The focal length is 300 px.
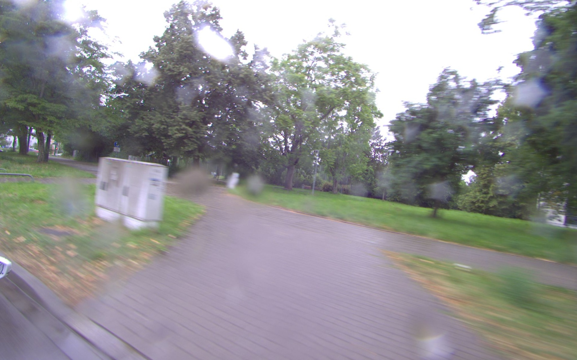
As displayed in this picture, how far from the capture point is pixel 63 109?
63.1 ft

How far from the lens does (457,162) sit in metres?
14.2

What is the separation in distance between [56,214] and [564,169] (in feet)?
57.5

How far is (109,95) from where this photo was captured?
23120 mm

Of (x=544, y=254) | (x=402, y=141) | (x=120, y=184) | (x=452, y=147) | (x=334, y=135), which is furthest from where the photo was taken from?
(x=334, y=135)

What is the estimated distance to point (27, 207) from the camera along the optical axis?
6.81m

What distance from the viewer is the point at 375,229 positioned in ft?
29.7

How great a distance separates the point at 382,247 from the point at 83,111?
22.4 m

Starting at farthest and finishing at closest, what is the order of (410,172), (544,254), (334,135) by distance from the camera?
(334,135) > (410,172) > (544,254)

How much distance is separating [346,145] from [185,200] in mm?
34379

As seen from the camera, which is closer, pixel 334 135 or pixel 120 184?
pixel 120 184

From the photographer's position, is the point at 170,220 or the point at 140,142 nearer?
the point at 170,220

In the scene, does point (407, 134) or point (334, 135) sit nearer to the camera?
point (407, 134)

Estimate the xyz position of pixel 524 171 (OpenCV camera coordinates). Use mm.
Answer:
(15527, -1076, 19651)

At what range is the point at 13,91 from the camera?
1823cm

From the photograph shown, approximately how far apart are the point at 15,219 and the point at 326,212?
28.6 feet

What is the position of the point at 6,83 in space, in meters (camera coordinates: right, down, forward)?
(-18.99, -6.77, 19.88)

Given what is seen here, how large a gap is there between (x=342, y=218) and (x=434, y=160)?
493cm

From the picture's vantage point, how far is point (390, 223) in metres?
9.41

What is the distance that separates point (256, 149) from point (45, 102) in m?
17.2

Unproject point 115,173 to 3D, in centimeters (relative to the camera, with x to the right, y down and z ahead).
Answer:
(-376, -30, 639)

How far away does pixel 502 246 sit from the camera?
7.79 m

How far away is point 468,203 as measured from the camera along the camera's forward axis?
3914 centimetres
